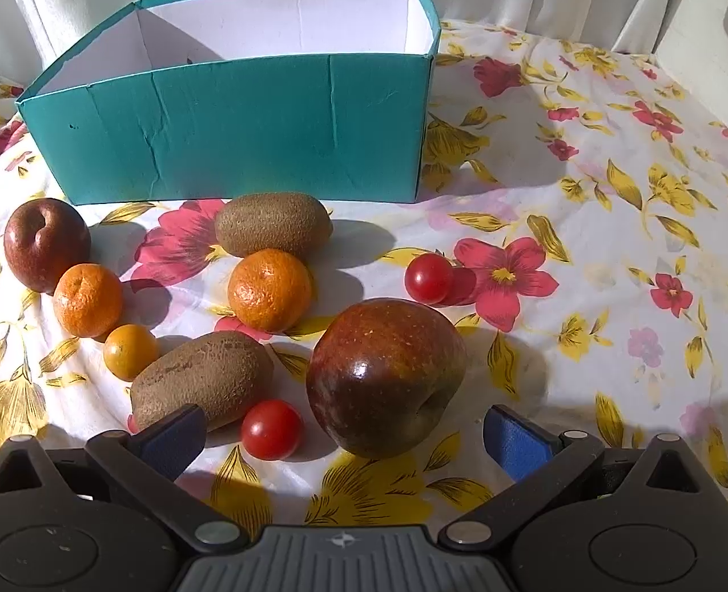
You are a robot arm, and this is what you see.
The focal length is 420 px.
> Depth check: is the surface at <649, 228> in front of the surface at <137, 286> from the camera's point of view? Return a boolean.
false
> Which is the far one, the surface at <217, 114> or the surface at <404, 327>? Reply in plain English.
The surface at <217, 114> is the farther one.
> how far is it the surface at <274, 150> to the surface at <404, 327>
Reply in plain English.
I get 15.0 centimetres.
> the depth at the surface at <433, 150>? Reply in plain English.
31.5 centimetres or so.
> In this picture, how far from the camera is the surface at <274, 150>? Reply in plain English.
24.4 centimetres or so.
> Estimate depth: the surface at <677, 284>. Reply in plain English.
Maybe 25.3 centimetres.
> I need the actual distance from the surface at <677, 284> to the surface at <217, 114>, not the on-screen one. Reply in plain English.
roughly 33.1 centimetres
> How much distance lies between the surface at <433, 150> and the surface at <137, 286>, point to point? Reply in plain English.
Looks like 23.6 centimetres.
